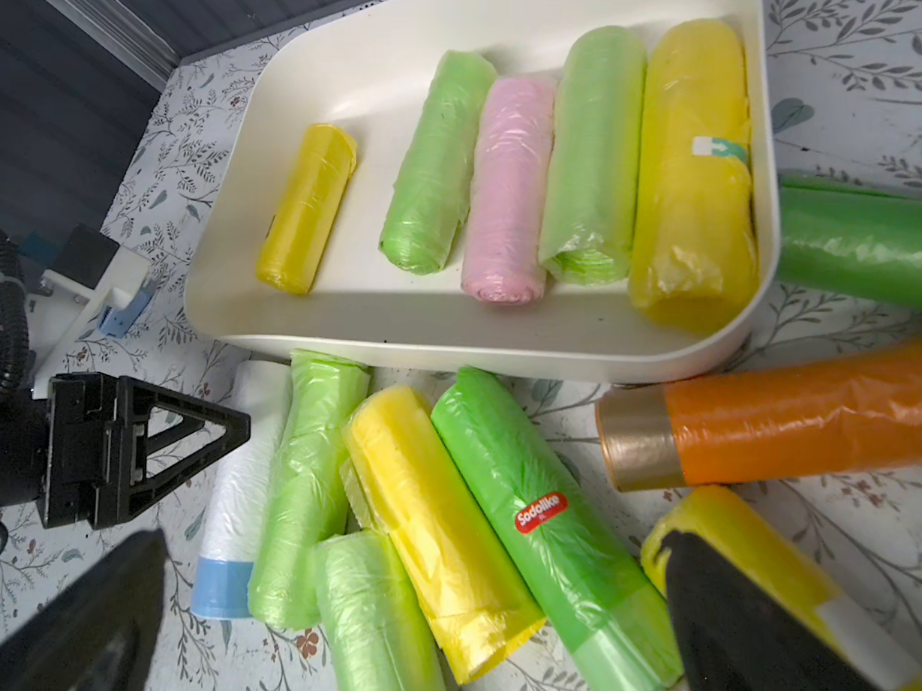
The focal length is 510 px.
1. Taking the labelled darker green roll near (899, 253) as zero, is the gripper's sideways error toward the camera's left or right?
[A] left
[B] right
[A] left
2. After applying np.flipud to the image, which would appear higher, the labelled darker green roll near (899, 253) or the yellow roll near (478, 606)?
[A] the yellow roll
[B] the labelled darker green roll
[A] the yellow roll
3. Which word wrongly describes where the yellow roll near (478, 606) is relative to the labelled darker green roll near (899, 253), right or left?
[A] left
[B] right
[B] right
